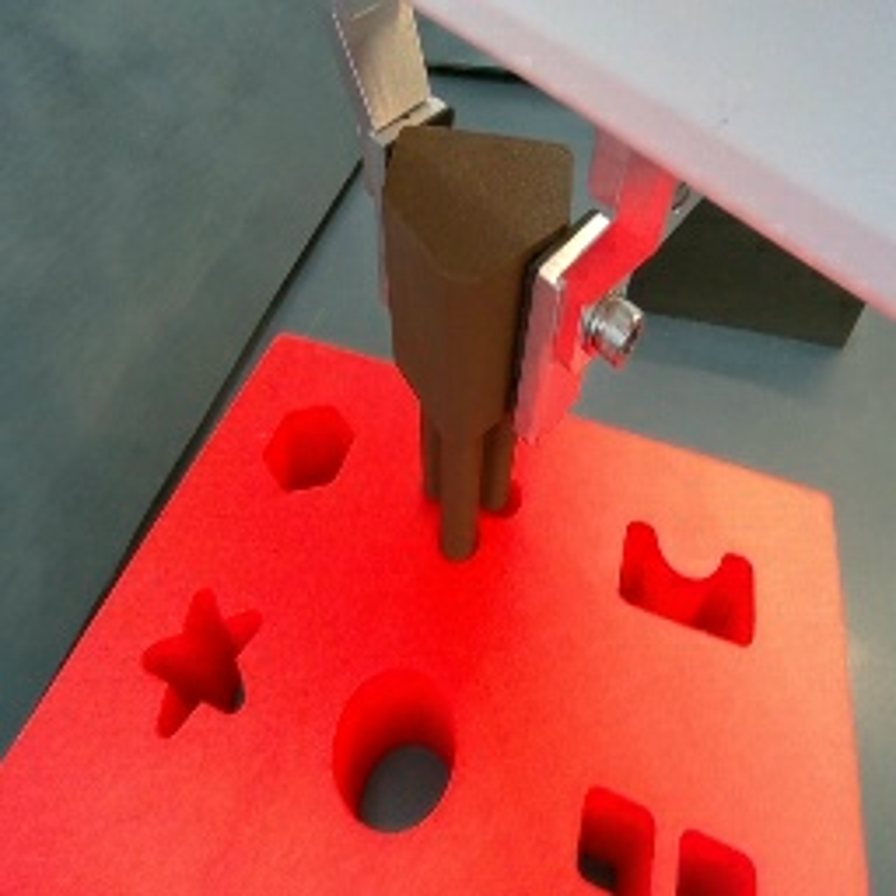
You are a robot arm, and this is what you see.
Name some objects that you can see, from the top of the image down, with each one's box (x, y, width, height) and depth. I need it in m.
1. dark grey block: [630, 200, 234, 146]; 0.297 m
2. red shape sorting board: [0, 340, 868, 556]; 0.163 m

